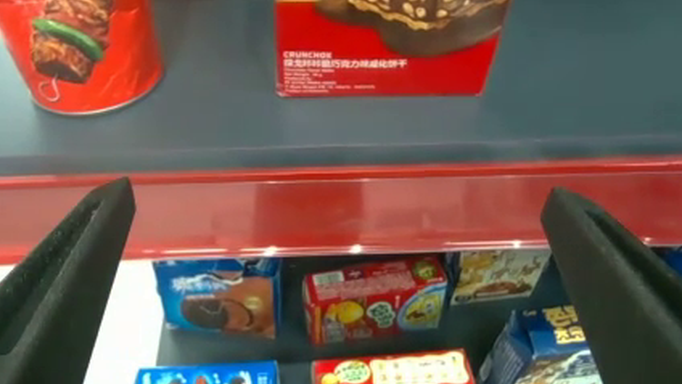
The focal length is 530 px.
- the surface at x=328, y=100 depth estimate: 0.250m
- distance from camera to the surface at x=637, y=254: 0.105m
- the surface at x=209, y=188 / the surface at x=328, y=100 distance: 0.072m
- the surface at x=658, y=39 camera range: 0.305m
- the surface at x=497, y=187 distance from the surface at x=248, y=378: 0.308m
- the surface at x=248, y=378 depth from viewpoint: 0.446m
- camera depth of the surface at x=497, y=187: 0.233m
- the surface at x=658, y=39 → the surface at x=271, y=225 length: 0.236m
